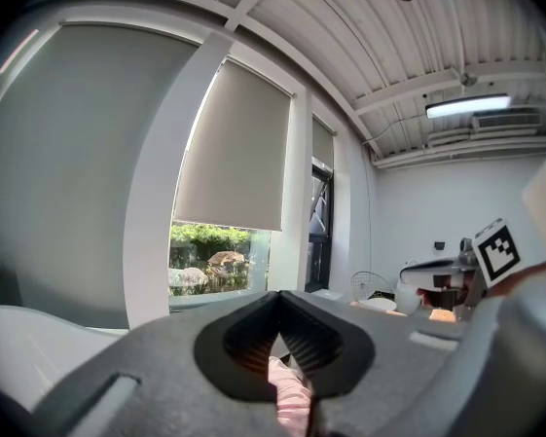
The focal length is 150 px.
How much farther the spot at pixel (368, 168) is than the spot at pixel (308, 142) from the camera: 103 cm.
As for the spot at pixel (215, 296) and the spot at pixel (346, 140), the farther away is the spot at pixel (346, 140).
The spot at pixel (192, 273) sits 95 cm from the camera.
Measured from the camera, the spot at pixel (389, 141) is 207 cm away.
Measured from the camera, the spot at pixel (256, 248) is 127 cm away.
